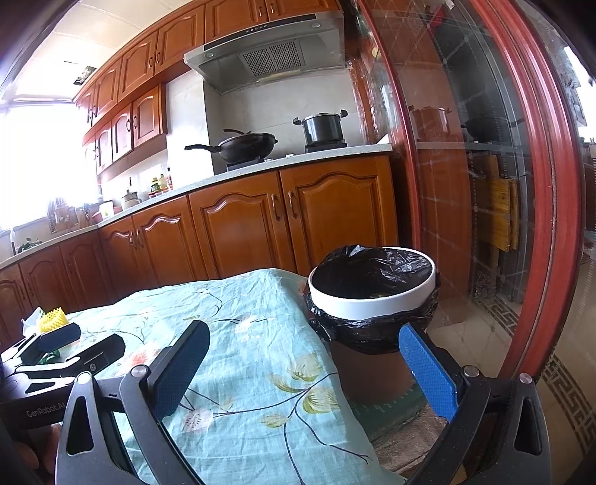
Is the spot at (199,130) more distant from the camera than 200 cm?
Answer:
No.
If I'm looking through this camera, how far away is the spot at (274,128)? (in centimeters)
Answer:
The spot at (274,128) has a depth from the camera of 133 cm.
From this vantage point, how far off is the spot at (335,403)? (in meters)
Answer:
Relative to the camera, the spot at (335,403) sits at a depth of 0.16 m.
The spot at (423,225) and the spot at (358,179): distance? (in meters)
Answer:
Measured in 3D, the distance from the spot at (423,225) to the spot at (358,179) is 0.31 m.
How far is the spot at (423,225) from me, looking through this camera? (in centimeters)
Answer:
The spot at (423,225) lies at roughly 73 cm from the camera.
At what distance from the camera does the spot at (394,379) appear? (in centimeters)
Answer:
The camera is separated from the spot at (394,379) by 32 cm.
